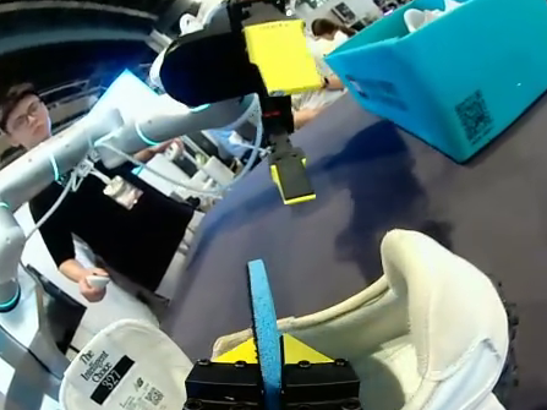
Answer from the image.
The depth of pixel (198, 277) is 22.0 inches.
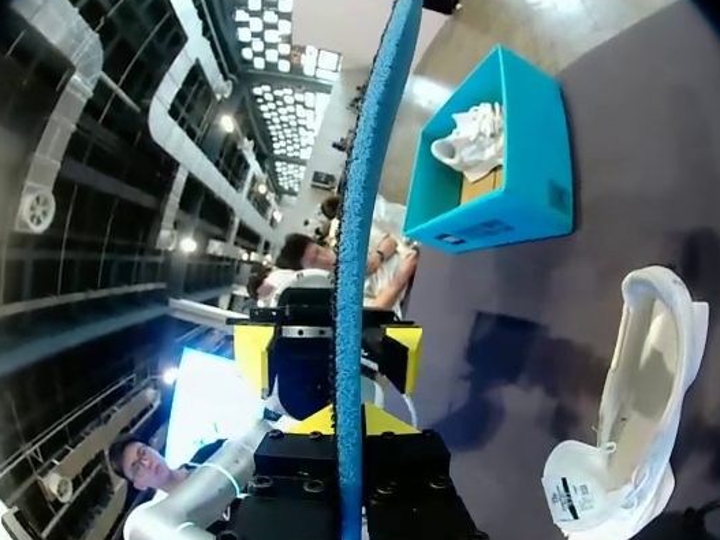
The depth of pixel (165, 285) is 227.2 inches.
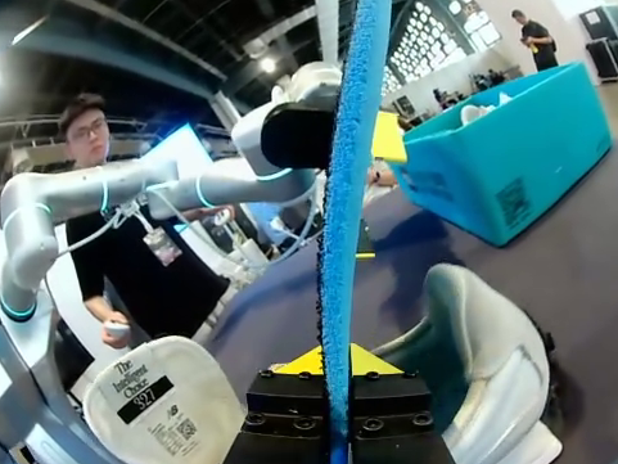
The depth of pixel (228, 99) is 251.4 inches.
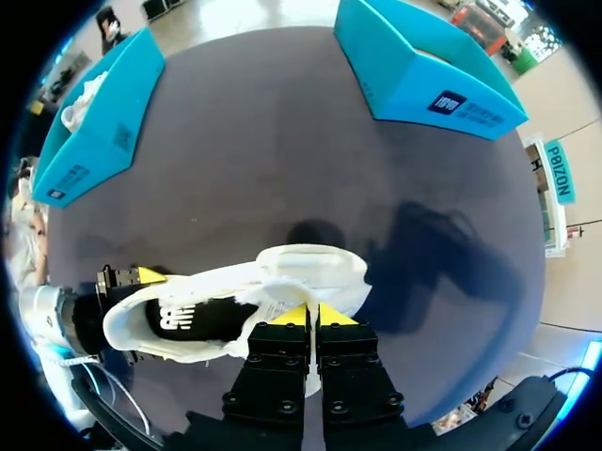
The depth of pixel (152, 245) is 8.3 inches.
